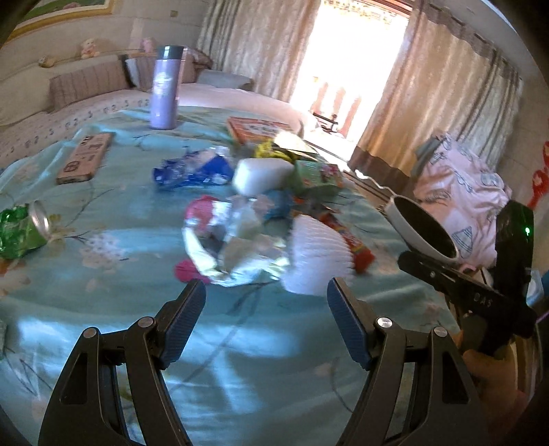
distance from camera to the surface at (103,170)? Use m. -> 0.251 m
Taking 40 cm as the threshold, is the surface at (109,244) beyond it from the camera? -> No
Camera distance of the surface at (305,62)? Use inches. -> 63.0 in
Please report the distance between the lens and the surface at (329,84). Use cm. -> 269.7 cm
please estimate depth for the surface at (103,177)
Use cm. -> 24.0 cm
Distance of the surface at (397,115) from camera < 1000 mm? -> No
